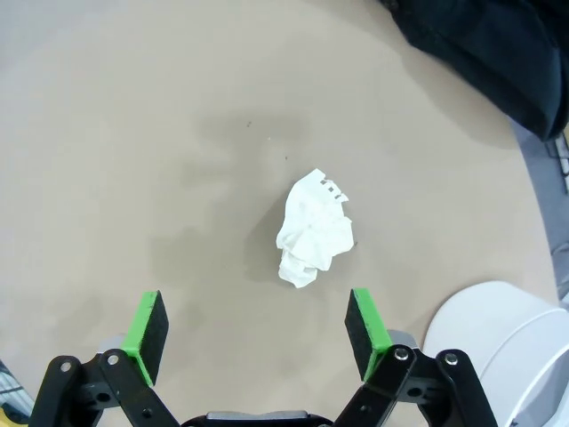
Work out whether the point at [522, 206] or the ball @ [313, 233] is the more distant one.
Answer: The point at [522, 206].
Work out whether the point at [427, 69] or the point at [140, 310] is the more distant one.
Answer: The point at [427, 69].
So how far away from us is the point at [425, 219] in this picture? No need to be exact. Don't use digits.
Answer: Twenty-six centimetres.
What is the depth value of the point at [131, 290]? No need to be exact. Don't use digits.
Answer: Twenty-four centimetres.
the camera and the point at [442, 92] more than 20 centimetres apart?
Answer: Yes.
